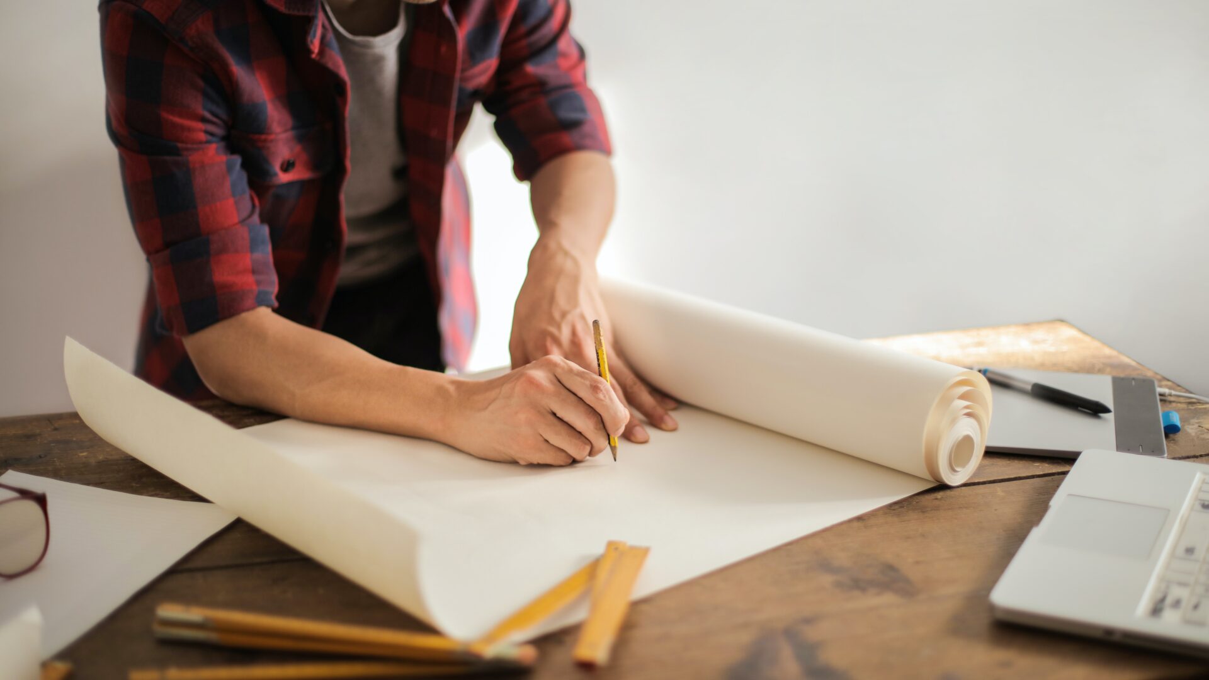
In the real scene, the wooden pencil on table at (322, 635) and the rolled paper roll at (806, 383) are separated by 55.7 cm, point to point.
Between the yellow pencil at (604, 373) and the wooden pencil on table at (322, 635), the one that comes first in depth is the wooden pencil on table.
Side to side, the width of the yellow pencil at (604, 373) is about 0.7 cm.
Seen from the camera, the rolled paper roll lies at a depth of 118.7 cm.
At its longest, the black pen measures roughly 15.3 cm.
